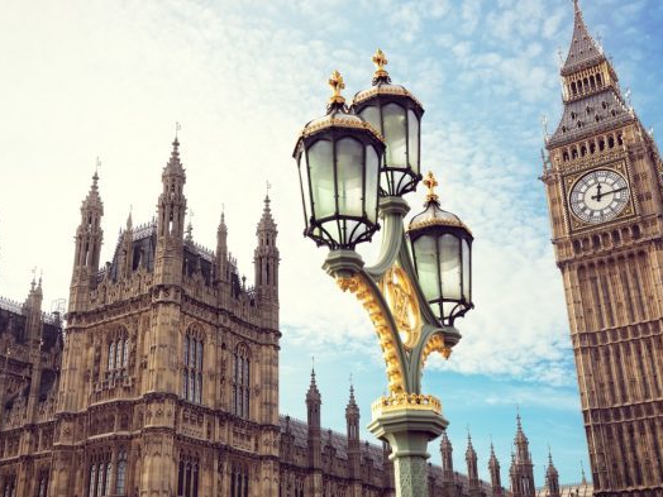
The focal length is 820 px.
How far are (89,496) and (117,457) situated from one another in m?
2.41

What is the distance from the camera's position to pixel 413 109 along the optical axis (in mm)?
9607

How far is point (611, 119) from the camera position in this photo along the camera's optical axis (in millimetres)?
74615

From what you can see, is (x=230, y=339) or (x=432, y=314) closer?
(x=432, y=314)

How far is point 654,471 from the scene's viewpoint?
6312cm

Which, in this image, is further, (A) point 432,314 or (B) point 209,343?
(B) point 209,343

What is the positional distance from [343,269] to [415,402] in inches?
59.8

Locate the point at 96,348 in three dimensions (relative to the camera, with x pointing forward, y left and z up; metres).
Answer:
(39.24, 11.38, -4.85)

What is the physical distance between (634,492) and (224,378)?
128 ft

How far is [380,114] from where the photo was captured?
31.4 ft

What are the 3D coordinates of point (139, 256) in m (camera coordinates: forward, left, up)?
(41.86, 9.90, -0.39)

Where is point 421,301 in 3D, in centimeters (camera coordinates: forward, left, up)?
(893, -98, -58)

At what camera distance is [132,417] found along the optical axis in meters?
36.1

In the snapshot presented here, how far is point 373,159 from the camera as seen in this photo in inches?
317

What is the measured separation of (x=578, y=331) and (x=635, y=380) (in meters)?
5.97

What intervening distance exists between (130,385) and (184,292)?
491 cm

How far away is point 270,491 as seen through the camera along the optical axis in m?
39.6

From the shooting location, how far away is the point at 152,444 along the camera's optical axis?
34551 millimetres

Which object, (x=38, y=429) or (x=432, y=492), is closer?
(x=38, y=429)

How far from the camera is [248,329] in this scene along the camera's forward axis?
42101 millimetres

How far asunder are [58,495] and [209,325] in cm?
1025

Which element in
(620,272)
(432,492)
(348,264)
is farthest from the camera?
(620,272)

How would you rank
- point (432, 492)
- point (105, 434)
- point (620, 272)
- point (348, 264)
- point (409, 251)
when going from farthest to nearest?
1. point (620, 272)
2. point (432, 492)
3. point (105, 434)
4. point (409, 251)
5. point (348, 264)
